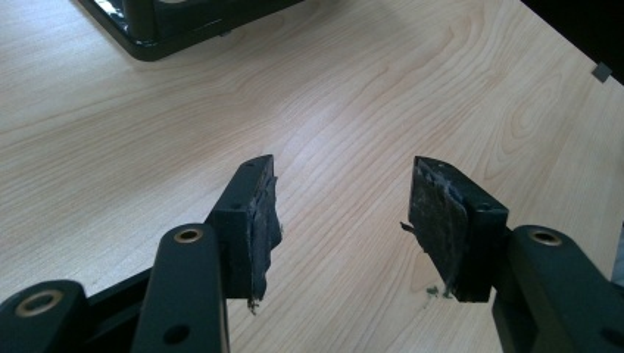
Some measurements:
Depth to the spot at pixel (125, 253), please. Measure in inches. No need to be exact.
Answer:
6 in
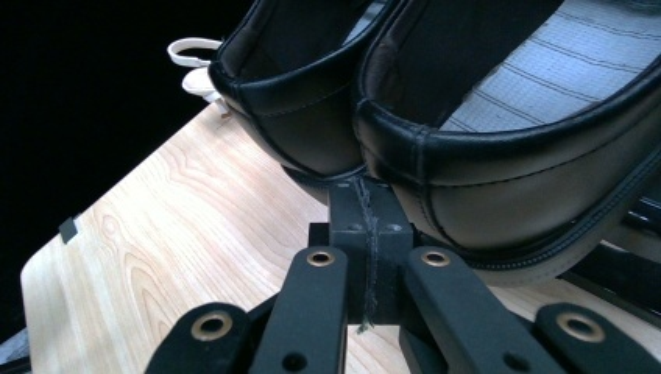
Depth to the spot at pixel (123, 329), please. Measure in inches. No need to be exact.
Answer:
13 in
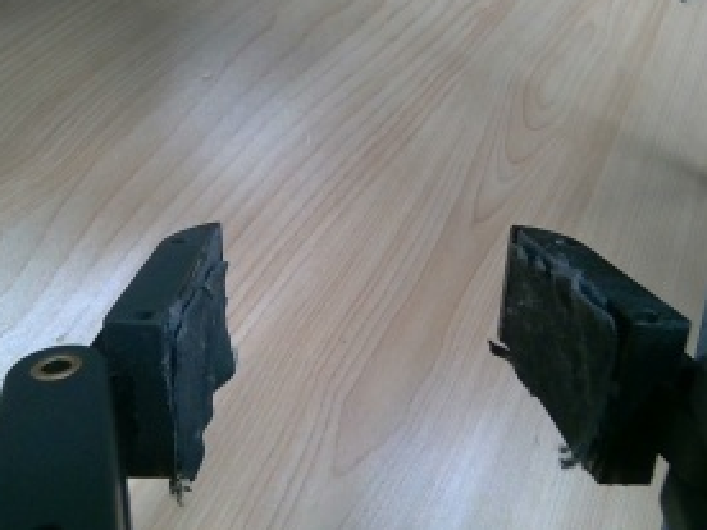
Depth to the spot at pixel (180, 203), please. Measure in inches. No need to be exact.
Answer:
8 in
